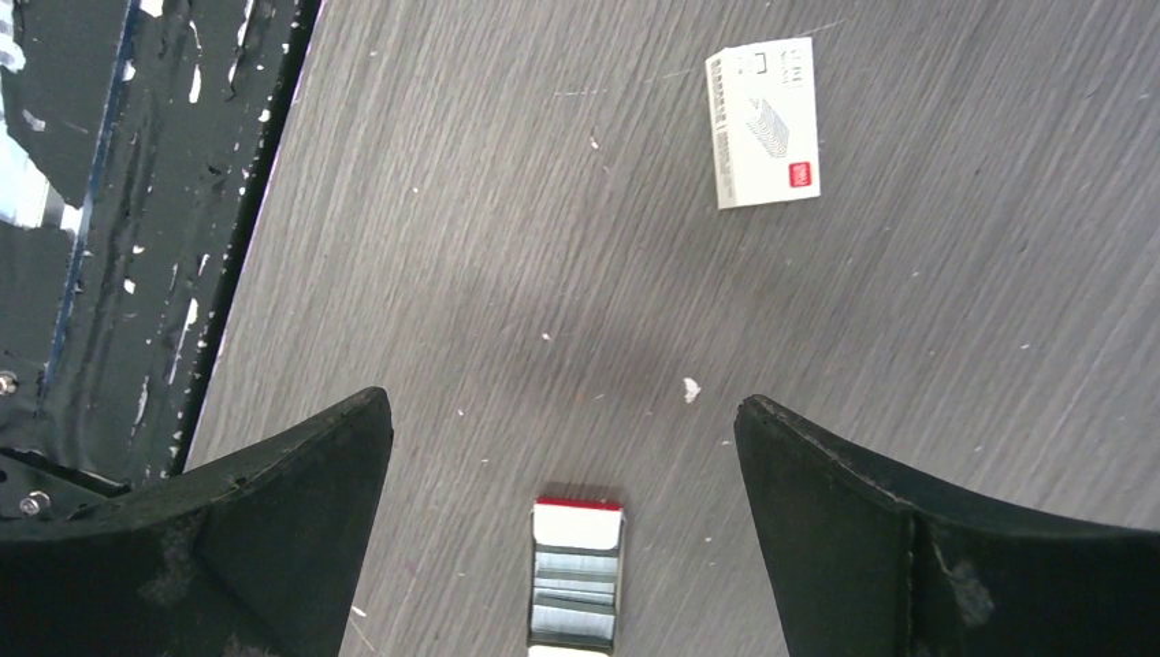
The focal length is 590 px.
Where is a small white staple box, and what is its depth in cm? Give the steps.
Position in the image: (762, 106)
Opposite edges: (757, 44), (771, 201)
Apparent span = sqrt((771 - 757)^2 + (201 - 44)^2) = 158 px
Real span ≈ 5.3 cm
Depth = focal length * real span / apparent span = 590 * 5.3 / 158 = 19.8 cm
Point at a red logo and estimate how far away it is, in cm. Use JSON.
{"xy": [799, 170], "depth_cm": 20.8}
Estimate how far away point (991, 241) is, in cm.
22.4
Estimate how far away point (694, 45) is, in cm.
21.7
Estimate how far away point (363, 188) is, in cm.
23.5
